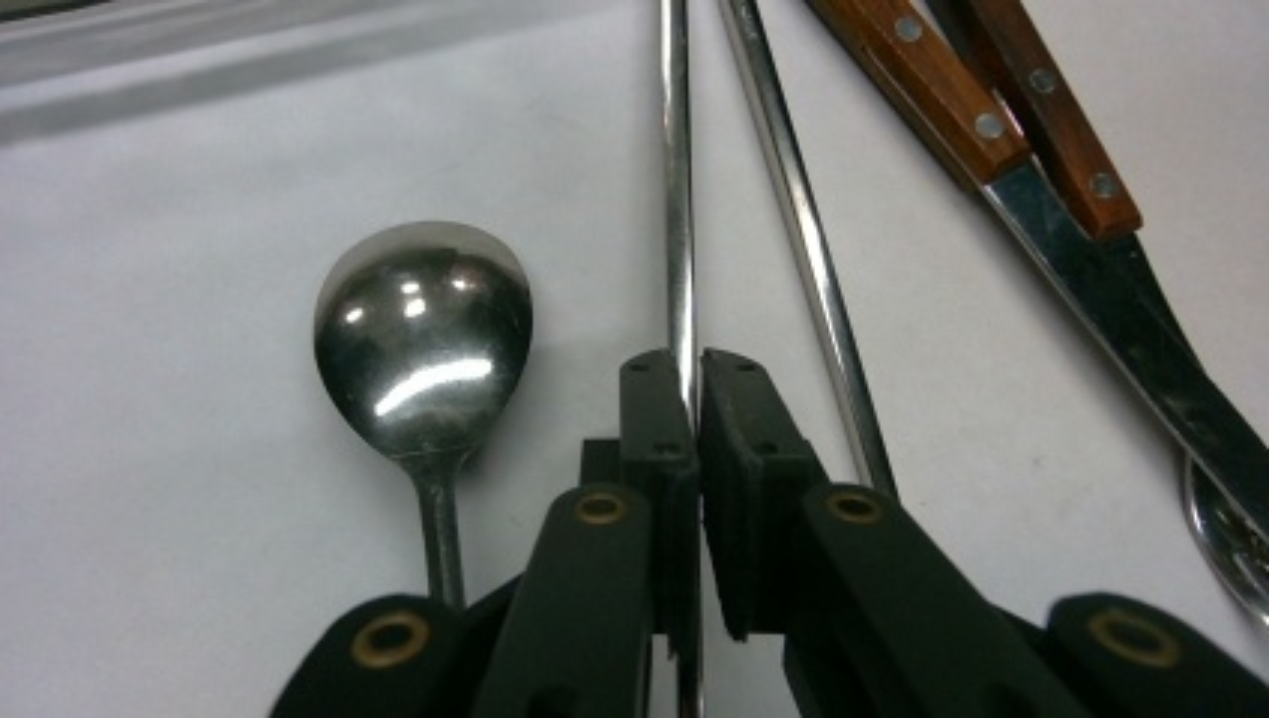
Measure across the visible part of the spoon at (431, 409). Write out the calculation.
True size ~ 2.8 cm
Endpoints: (324, 381), (492, 425)
Size in the image = sqrt((492 - 324)**2 + (425 - 381)**2) = 174 px
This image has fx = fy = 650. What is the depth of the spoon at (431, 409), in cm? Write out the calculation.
Depth = focal length * true size / size in the image = 650 * 2.8 / 174 = 10.5 cm
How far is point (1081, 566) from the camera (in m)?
0.123
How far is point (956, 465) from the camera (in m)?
0.126
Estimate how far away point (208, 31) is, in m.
0.132
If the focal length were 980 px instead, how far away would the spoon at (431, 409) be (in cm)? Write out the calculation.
Depth = focal length * true size / size in the image = 980 * 2.8 / 174 = 15.8 cm
